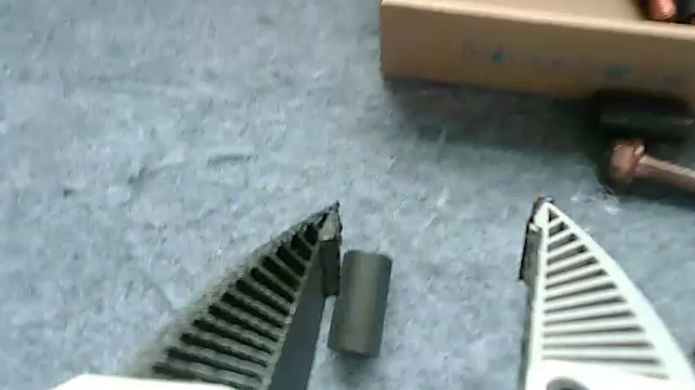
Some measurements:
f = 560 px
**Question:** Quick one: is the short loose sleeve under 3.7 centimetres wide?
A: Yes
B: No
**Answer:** A: Yes

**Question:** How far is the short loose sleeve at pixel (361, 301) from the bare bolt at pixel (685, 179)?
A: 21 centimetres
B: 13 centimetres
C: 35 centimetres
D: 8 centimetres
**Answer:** B: 13 centimetres

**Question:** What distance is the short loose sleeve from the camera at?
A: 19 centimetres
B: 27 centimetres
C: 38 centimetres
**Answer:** A: 19 centimetres

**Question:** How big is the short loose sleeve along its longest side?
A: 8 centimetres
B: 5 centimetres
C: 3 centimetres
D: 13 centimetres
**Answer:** C: 3 centimetres

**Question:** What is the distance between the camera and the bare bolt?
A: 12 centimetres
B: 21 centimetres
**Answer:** B: 21 centimetres

